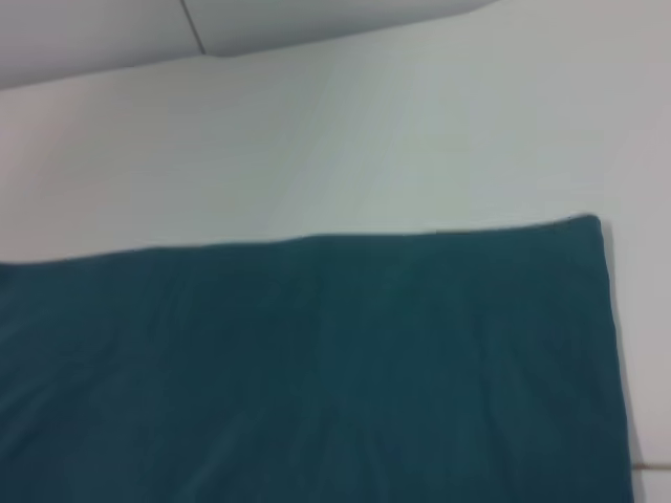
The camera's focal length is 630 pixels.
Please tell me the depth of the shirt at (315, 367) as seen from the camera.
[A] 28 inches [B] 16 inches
B

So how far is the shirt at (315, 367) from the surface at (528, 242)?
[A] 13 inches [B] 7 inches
B

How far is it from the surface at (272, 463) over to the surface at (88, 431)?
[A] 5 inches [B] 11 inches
A

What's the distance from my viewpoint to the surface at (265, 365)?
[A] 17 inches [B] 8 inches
A

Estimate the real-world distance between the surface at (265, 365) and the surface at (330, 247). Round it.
5 inches

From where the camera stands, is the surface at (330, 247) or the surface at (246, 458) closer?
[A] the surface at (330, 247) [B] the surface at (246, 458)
B

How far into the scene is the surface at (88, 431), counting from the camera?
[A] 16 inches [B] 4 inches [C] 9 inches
A

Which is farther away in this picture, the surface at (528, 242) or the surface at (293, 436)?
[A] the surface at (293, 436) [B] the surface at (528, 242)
B

